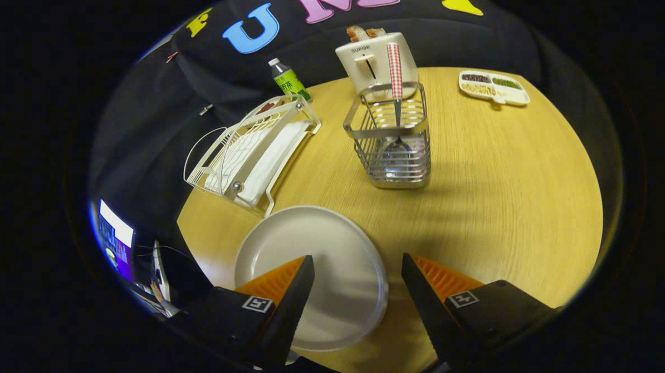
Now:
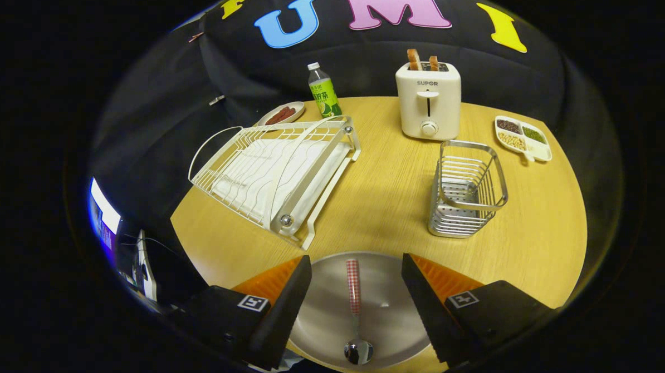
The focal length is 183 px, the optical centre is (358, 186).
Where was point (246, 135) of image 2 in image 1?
[229, 133]
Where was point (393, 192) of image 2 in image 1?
[344, 153]
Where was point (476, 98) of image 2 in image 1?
[444, 62]
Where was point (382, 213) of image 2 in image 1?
[331, 174]
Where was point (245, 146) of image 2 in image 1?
[230, 143]
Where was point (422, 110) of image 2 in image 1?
[366, 74]
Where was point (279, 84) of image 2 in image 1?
[260, 85]
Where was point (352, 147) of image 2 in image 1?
[311, 122]
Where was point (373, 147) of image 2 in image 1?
[332, 119]
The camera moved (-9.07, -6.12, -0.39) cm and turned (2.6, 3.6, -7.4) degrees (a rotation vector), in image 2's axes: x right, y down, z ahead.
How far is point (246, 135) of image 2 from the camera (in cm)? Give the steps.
Same point in image 1: (229, 133)
Lens distortion: too large to triangulate
Estimated depth ≈ 49.5 cm
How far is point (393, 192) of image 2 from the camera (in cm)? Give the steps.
Same point in image 1: (344, 153)
Lens distortion: small
Corrected for the turn = (344, 153) rotated by (-2.6, -3.6, 7.4) degrees = (336, 159)
Shift in x = 336 - 393 = -57 px
Pixels from centre = 336 - 358 = -22 px
Depth = (focal length · move right - pixels from centre · move ahead) / shift = (183 · (-9.07) - (-22) · (-0.39)) / (-57) = (-1659.81 - 8.58) / (-57) = -1668.39 / (-57) = 29.3 cm
